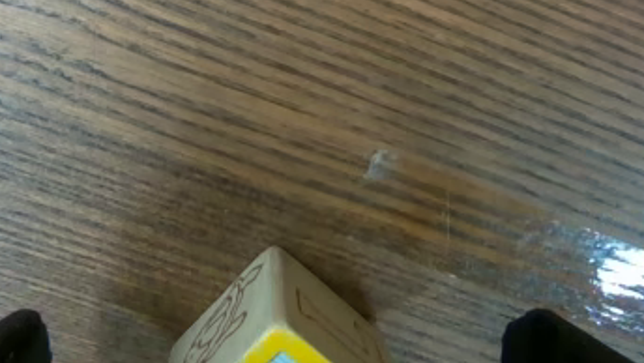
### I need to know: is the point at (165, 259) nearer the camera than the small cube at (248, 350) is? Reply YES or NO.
NO

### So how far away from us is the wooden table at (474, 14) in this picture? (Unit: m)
0.106 m

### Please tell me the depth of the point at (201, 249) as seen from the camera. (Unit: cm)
11.2 cm

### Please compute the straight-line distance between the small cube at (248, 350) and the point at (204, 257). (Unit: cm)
3.1 cm

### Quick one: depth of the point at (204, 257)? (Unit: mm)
112 mm

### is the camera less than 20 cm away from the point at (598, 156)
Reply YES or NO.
YES

